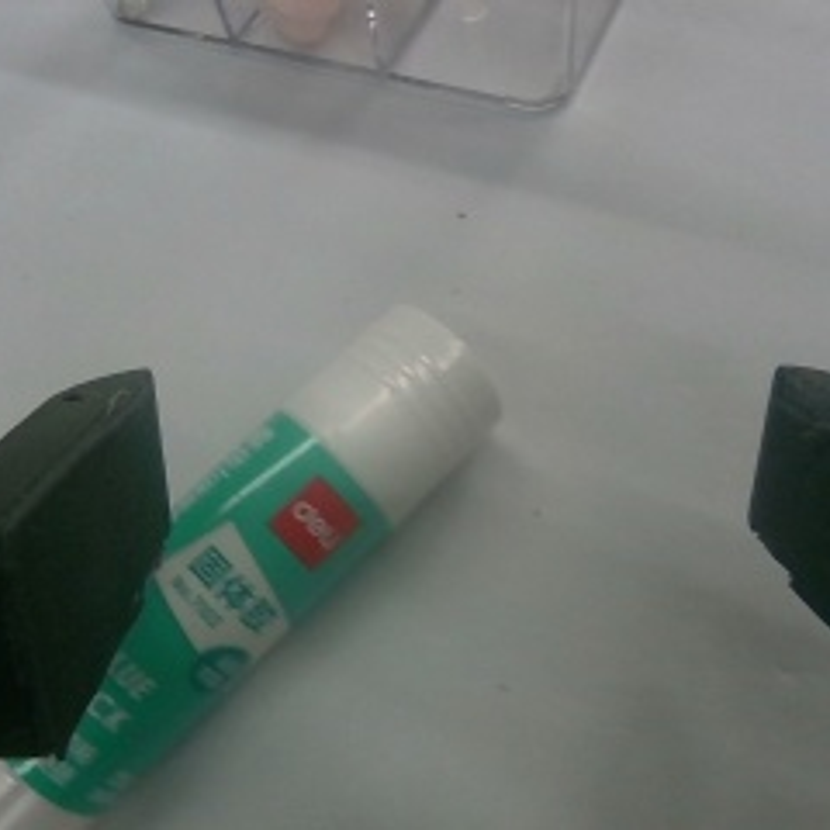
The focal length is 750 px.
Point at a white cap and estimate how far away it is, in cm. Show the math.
Location: (399, 406)
Endpoints: (343, 461), (464, 348)
Size in the image = sqrt((464 - 343)^2 + (461 - 348)^2) = 166 px
Physical size ≈ 2.5 cm
Distance = focal length * physical size / size in the image = 750 * 2.5 / 166 = 11.3 cm
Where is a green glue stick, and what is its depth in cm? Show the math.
Location: (281, 520)
Endpoints: (171, 542), (273, 645)
Size in the image = sqrt((273 - 171)^2 + (645 - 542)^2) = 145 px
Physical size ≈ 2.1 cm
Distance = focal length * physical size / size in the image = 750 * 2.1 / 145 = 10.9 cm
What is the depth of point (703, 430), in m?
0.13
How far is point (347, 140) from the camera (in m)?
0.17
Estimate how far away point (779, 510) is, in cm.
8.9
